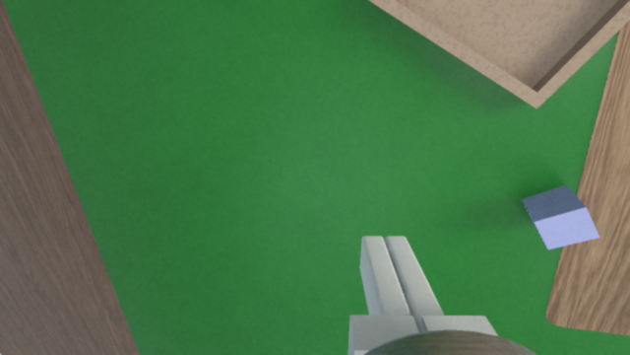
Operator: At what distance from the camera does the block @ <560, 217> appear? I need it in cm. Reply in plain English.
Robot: 20.5 centimetres or so.
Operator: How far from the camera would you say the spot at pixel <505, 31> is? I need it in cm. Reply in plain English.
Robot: It's roughly 18.8 centimetres from the lens.
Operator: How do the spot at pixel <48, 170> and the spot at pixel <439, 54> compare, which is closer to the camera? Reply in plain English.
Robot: The spot at pixel <439, 54>, by the look of it.
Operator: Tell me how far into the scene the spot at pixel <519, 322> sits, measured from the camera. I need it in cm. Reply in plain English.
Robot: That's 29.7 centimetres.
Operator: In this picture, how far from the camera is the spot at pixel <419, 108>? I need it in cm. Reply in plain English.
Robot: I'd estimate 22.9 centimetres.
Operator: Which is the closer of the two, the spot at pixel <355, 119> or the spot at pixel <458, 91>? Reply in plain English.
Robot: The spot at pixel <458, 91> is nearer.
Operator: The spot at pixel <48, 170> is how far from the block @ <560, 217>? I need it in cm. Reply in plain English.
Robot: It comes to 211.6 centimetres.
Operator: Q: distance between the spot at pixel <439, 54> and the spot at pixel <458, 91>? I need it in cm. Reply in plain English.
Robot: The distance is about 3.0 centimetres.
